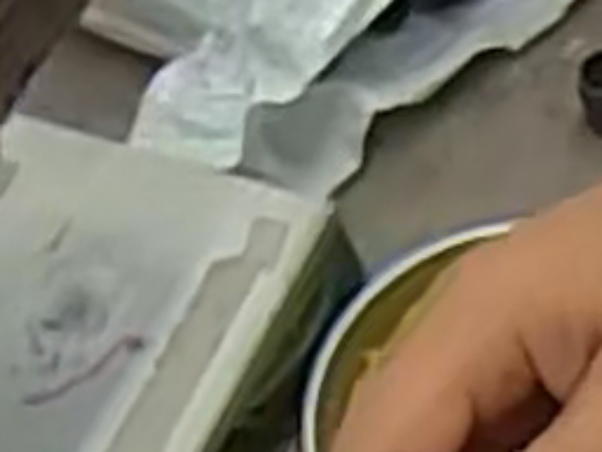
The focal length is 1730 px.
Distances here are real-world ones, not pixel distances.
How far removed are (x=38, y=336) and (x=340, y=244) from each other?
8.8 centimetres

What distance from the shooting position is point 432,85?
0.559m

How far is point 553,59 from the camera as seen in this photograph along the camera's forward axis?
1.880 ft

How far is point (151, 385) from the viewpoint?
1.564 feet

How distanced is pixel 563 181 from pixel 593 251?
21.3cm

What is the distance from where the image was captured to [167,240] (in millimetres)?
502

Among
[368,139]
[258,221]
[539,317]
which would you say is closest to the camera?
[539,317]

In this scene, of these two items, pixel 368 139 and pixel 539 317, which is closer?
pixel 539 317

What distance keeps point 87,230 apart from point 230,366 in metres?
0.062

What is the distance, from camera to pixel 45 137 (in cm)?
53.3

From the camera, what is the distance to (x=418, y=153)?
21.88 inches

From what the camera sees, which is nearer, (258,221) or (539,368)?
(539,368)

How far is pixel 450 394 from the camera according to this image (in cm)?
33.2

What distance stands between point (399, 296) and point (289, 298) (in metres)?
0.043

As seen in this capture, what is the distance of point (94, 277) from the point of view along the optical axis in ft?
1.635

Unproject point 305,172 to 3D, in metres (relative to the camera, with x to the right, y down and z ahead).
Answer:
(0.002, -0.017, 0.565)

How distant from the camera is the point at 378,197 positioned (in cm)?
54.7

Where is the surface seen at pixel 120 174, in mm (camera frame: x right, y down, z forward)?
(-52, -15, 520)

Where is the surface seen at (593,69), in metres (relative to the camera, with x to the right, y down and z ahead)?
(0.092, -0.050, 0.540)

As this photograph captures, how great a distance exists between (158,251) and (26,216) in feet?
0.136

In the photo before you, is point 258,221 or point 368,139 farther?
point 368,139

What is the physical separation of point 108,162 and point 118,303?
0.050m

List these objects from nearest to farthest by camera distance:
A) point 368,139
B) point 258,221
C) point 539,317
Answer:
point 539,317, point 258,221, point 368,139
